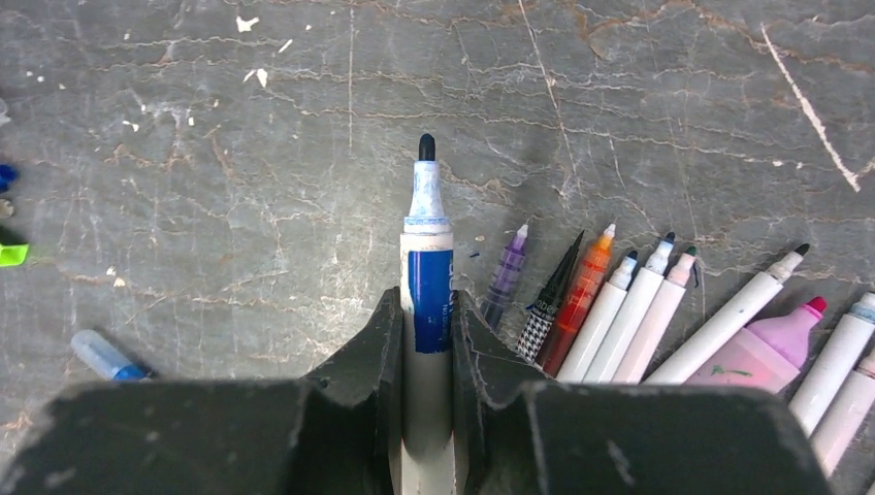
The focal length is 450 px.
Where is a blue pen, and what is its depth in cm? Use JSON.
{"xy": [426, 237], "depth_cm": 11.6}
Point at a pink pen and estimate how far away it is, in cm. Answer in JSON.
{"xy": [760, 358], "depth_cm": 15.9}
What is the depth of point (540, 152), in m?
0.18
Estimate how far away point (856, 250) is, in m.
0.16
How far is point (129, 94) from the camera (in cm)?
21.5
